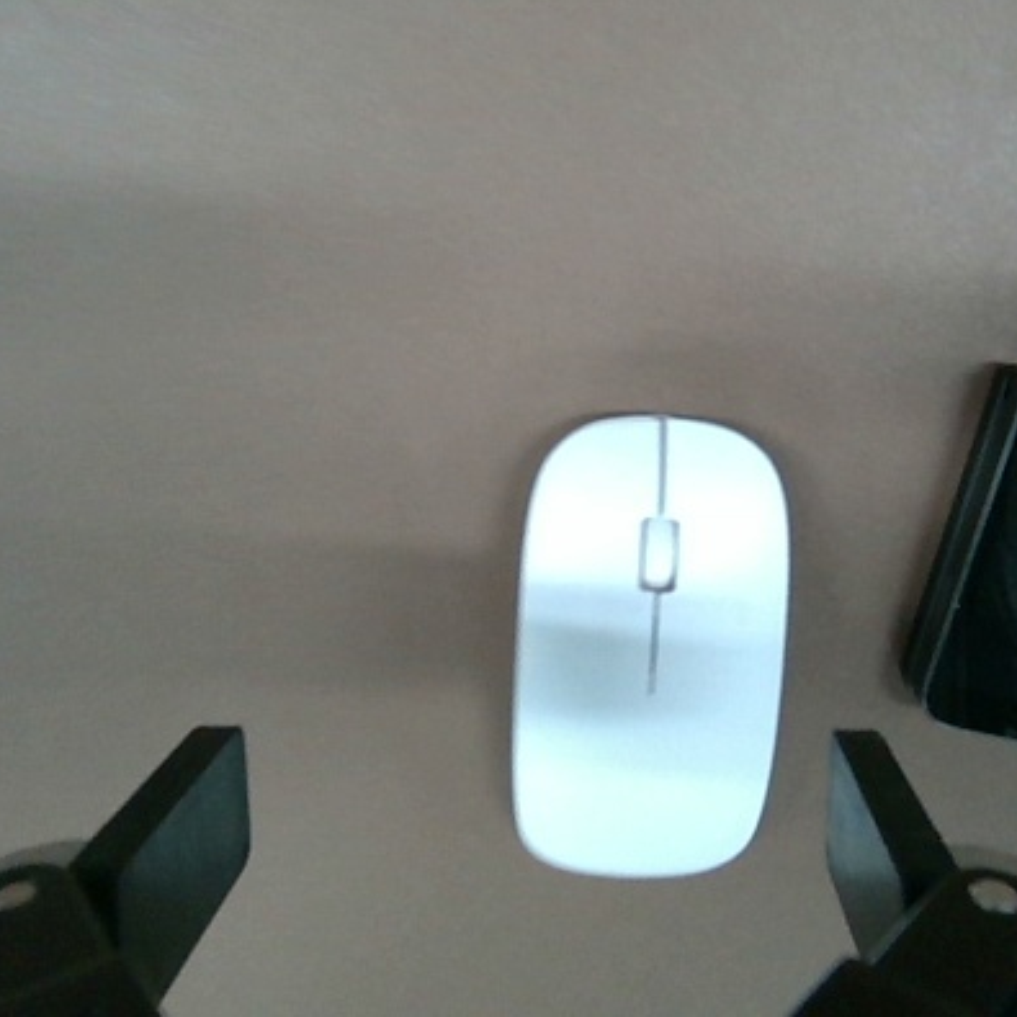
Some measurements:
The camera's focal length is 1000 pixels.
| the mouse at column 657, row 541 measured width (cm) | 5.6 |
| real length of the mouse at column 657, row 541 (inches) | 4.2 |
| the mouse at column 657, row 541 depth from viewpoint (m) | 0.208 |
